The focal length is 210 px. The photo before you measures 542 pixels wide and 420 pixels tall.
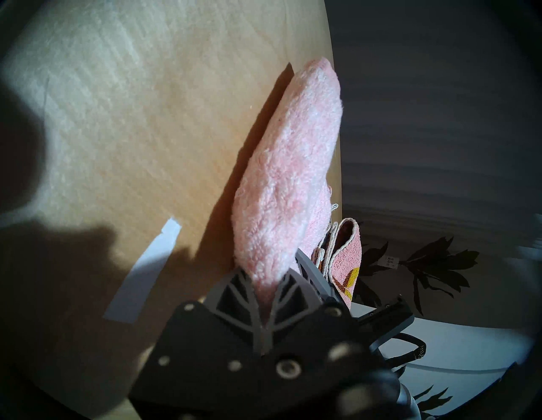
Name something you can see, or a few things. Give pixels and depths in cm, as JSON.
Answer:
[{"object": "terry", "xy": [287, 176], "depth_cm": 10.7}, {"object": "patterned towel", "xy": [349, 263], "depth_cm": 30.0}]

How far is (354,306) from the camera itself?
36.94 inches

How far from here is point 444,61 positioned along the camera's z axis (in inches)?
21.75

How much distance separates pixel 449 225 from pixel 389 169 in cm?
61.1

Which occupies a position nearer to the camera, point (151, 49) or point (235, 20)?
point (151, 49)

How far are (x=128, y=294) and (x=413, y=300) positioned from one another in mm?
1584

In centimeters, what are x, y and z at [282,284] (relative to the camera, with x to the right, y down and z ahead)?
(0.7, 3.7, 10.1)

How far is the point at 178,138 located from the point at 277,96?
9.9cm

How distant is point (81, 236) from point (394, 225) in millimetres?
1596

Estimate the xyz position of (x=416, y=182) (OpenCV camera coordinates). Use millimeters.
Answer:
(789, -139, 1012)

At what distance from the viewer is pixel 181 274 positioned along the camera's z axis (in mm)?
94

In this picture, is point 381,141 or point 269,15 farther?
point 381,141

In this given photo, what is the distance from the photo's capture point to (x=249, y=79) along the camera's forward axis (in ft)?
0.380

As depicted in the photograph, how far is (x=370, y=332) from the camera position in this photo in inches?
5.82

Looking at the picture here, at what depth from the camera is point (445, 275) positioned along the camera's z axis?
1075 millimetres

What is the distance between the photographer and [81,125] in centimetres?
4.9

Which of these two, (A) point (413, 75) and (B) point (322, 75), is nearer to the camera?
(B) point (322, 75)

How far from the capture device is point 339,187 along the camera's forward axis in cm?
47.3
